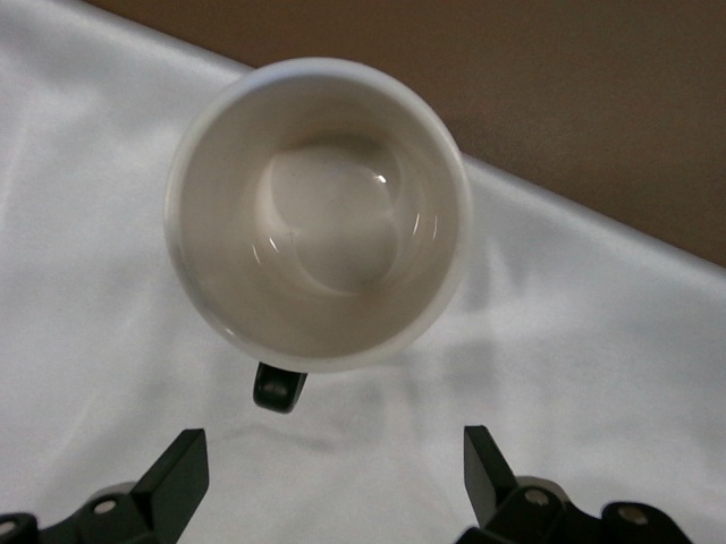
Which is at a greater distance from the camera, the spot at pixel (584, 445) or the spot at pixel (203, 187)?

spot at pixel (584, 445)

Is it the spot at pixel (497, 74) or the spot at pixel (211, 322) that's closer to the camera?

spot at pixel (211, 322)

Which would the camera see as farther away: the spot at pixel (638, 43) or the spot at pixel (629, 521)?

spot at pixel (638, 43)

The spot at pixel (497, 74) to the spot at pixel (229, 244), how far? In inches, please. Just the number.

6.0

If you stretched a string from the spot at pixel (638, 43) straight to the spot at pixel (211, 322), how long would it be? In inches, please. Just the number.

9.3

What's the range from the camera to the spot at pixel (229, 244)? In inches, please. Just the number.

7.7

